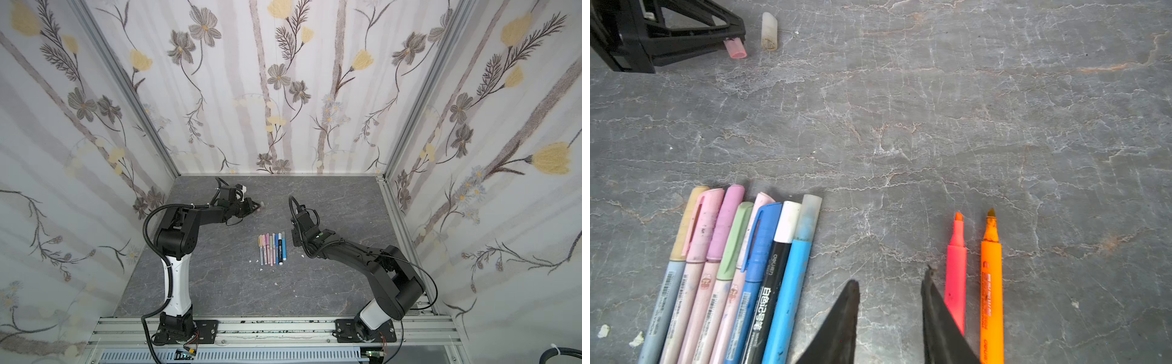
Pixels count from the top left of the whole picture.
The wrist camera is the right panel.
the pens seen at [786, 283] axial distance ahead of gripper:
4 centimeters
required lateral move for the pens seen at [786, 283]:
left
